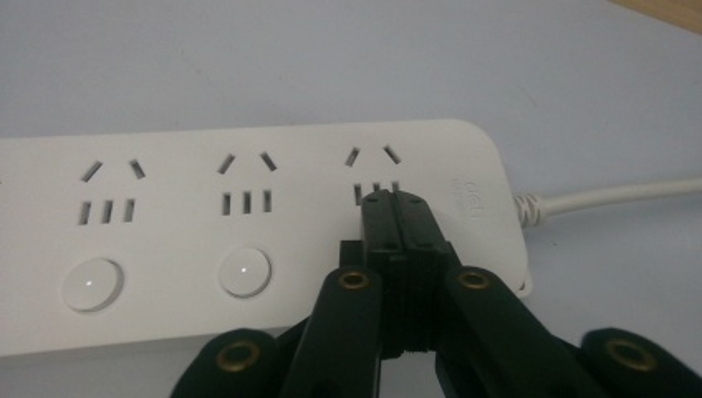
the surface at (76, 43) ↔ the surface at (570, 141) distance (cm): 24.0
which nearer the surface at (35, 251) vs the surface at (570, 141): surface at (35, 251)
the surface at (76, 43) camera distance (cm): 17.0
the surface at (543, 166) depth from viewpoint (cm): 16.5
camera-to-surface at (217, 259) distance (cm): 10.8
